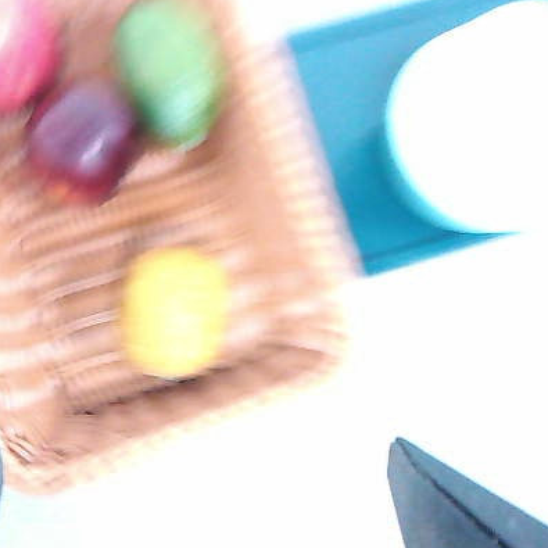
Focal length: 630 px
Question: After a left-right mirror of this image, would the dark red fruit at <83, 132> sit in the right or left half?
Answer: right

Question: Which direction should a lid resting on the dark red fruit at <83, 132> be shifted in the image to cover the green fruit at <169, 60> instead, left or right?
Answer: right

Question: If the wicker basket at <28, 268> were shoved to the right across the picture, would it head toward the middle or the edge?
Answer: the middle

